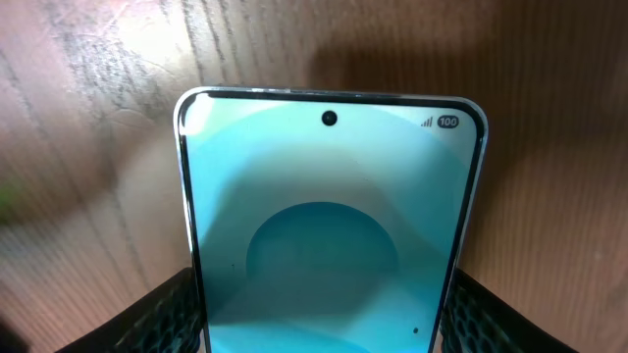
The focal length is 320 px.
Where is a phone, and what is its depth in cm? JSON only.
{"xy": [330, 175], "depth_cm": 7.9}
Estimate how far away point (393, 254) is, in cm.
8.7
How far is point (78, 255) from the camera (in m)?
0.177
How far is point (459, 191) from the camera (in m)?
0.080
